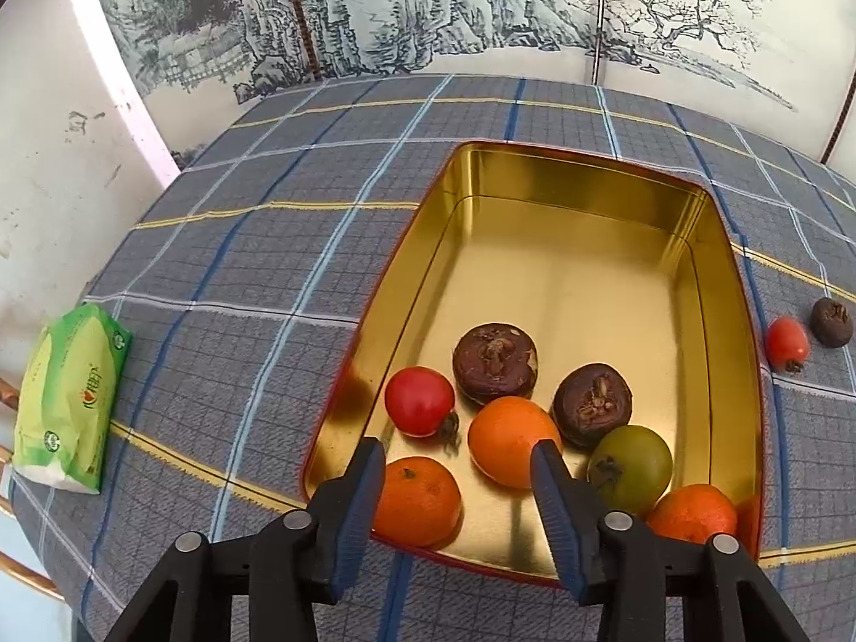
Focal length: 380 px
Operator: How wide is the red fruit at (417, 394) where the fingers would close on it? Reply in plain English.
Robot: The estimated width of the red fruit at (417, 394) is 1.2 inches.
